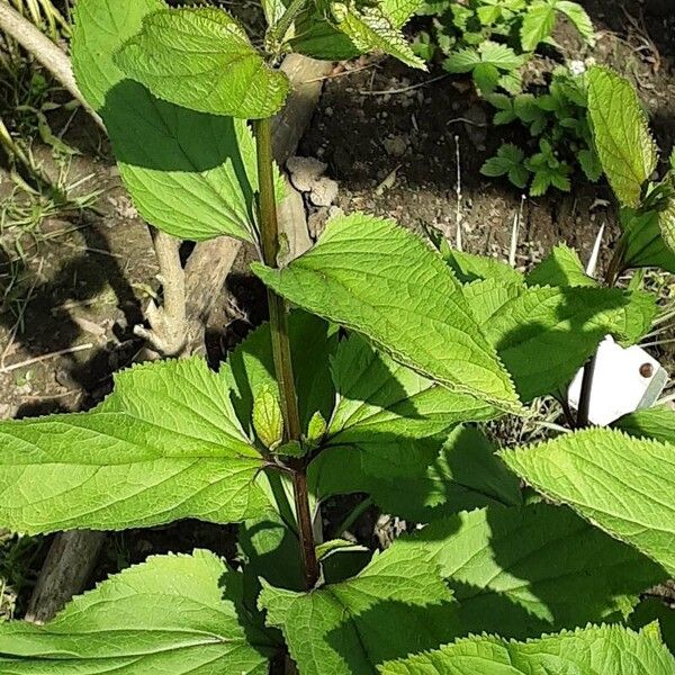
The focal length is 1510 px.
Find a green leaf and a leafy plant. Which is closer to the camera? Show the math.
Green leaf: pixel (534, 569), depth ≈ 83.1 cm
Leafy plant: pixel (549, 135), depth ≈ 122.3 cm
Depths: 83.1 < 122.3
Closer to the camera: green leaf
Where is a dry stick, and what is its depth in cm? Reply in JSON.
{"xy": [198, 306], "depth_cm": 107.6}
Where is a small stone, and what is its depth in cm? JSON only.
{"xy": [305, 172], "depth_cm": 119.5}
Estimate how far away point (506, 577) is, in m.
0.84
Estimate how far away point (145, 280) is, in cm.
113.2
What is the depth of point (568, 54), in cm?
128.3
